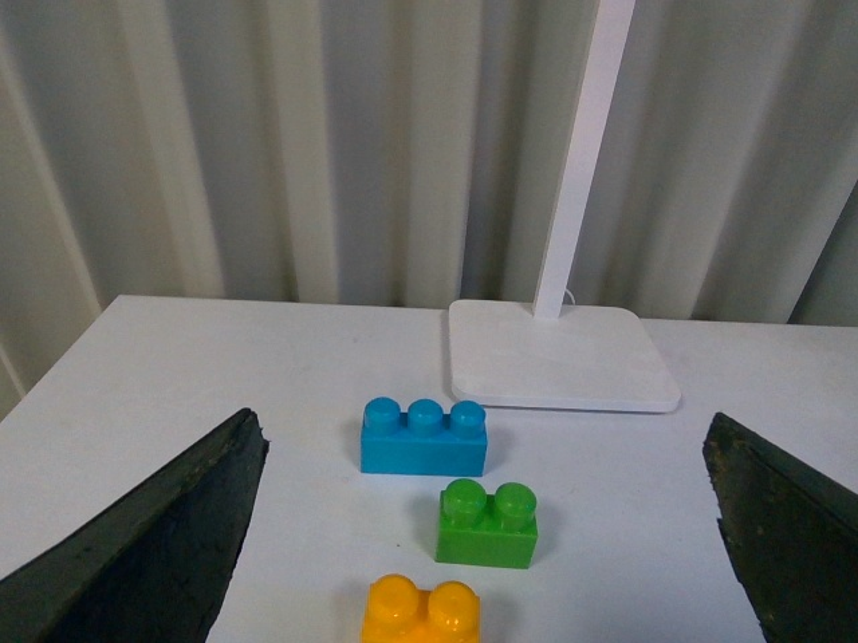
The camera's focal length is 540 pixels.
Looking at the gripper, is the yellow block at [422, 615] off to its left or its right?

left

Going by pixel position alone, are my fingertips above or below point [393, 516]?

above

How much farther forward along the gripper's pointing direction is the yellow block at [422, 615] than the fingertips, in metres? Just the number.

0.091

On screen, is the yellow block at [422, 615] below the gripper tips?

yes

